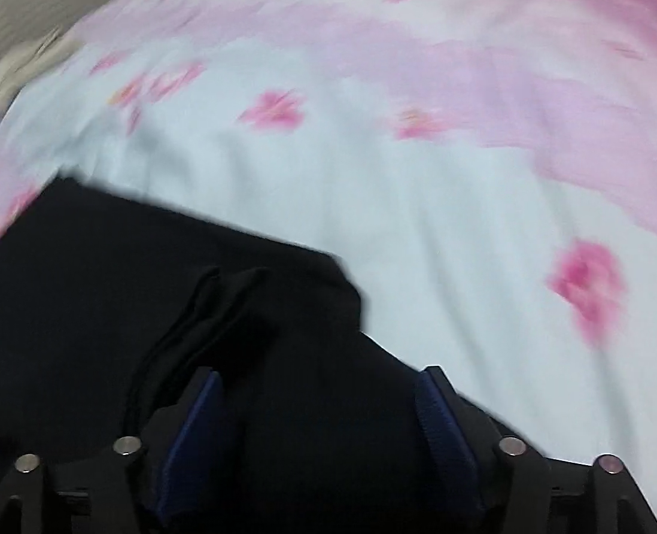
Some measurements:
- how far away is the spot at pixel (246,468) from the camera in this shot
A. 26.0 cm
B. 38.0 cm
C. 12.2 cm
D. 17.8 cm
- C. 12.2 cm
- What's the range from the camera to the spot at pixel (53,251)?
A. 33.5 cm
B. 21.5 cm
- B. 21.5 cm
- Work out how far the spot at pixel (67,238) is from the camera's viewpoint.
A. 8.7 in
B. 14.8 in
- A. 8.7 in
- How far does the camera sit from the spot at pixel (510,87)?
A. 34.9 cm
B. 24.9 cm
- B. 24.9 cm
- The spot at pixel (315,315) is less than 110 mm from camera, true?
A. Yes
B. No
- B. No
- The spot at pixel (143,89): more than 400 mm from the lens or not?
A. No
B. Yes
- A. No
